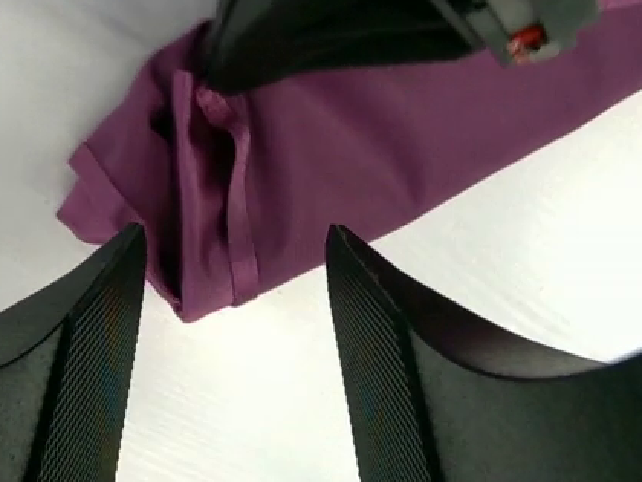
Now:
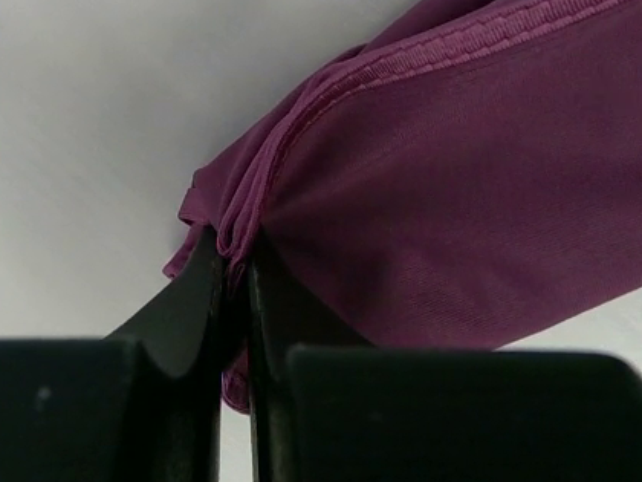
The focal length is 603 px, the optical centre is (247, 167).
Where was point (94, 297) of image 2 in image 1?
out of view
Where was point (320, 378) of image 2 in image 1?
on the gripper
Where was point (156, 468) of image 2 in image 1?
on the gripper
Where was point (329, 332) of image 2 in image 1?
on the gripper
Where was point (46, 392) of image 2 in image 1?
on the gripper
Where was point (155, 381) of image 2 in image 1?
on the gripper
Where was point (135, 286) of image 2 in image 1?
out of view
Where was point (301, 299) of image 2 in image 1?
on the gripper
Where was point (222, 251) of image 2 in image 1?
on the gripper
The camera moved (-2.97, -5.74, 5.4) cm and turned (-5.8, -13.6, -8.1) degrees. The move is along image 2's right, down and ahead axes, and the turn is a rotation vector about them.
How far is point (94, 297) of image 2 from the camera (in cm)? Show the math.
In image 1: out of view, so can't triangulate
Depth ~ 17.4 cm
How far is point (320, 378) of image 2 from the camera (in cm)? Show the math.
In image 1: it moves with the camera, so can't triangulate
Depth ~ 3.3 cm
